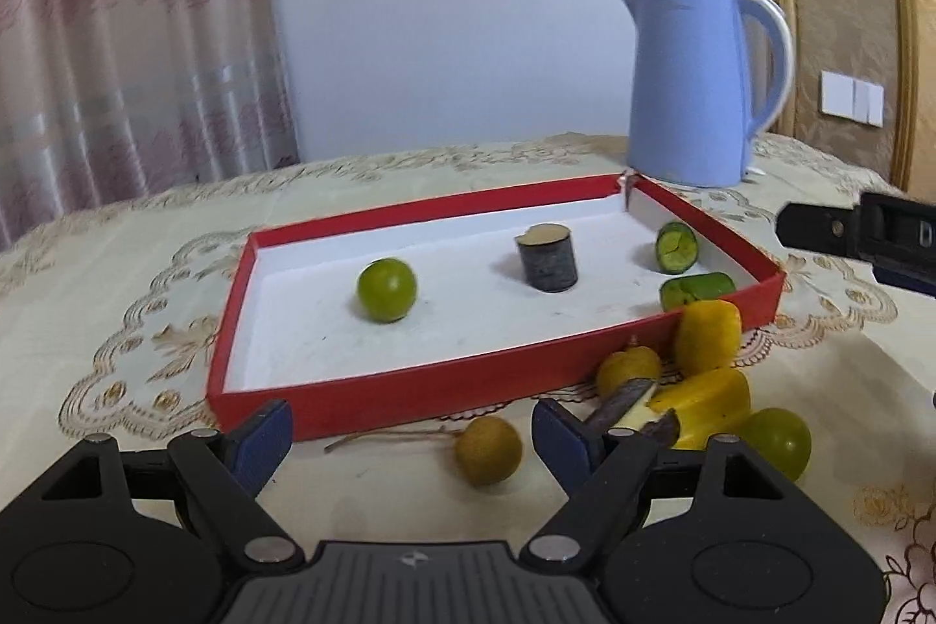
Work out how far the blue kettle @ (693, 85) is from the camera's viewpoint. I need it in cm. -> 42.6
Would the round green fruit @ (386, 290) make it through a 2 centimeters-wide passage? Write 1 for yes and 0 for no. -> 0
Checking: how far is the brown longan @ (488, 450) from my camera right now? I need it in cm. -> 17.3
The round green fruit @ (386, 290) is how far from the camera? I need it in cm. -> 27.1
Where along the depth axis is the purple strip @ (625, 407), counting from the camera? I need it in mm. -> 163
